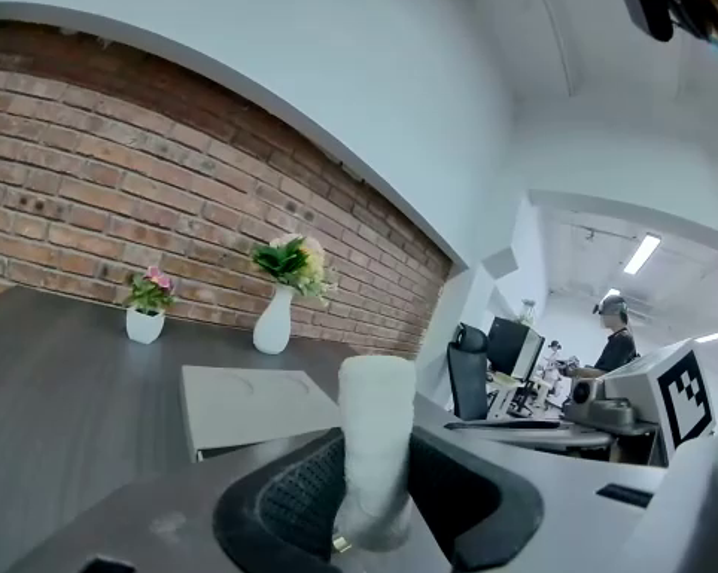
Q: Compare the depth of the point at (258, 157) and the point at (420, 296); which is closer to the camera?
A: It looks like the point at (258, 157) is nearer.
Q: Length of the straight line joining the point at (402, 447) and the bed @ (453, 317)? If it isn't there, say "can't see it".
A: can't see it
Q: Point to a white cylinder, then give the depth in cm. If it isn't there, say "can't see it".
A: (373, 438), 7.9 centimetres
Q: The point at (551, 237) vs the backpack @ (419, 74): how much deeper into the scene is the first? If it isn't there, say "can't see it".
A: can't see it
